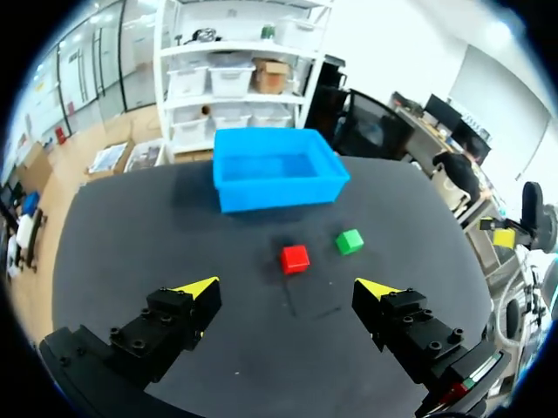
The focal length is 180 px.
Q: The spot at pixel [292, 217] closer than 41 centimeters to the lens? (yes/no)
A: Yes.
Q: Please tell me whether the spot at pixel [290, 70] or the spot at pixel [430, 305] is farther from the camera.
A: That would be the spot at pixel [290, 70].
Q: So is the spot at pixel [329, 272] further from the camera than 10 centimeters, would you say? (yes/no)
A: Yes.
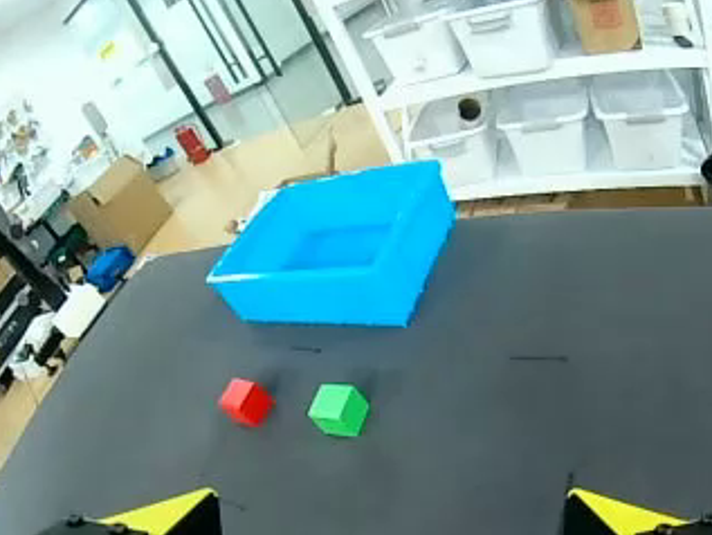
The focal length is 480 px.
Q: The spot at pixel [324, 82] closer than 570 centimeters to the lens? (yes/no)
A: Yes.
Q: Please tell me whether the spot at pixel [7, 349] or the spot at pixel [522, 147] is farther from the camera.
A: That would be the spot at pixel [7, 349].
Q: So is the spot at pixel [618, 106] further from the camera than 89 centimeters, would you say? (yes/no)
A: Yes.
